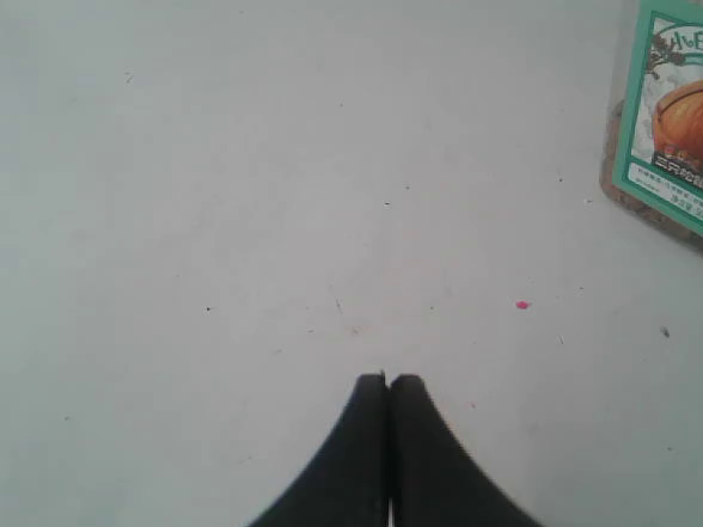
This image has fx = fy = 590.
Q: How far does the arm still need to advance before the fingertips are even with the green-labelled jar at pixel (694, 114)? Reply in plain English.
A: The gripper's remaining advance to be level with the green-labelled jar at pixel (694, 114) is 11.3 cm.
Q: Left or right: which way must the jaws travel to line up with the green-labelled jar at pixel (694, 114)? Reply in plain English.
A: To reach the green-labelled jar at pixel (694, 114), the hand has to go right.
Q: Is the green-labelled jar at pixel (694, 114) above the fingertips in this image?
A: Yes.
